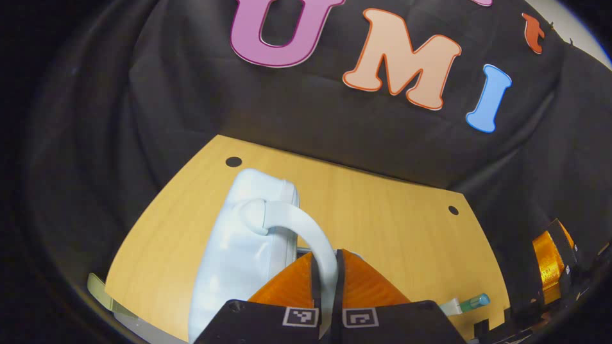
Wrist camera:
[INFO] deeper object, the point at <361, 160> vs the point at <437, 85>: the point at <361, 160>
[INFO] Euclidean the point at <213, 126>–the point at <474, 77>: 94.1cm
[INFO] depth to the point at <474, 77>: 42.4cm
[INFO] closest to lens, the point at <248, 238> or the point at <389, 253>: the point at <248, 238>
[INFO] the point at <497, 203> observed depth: 60.6cm
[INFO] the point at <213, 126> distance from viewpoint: 70.4cm
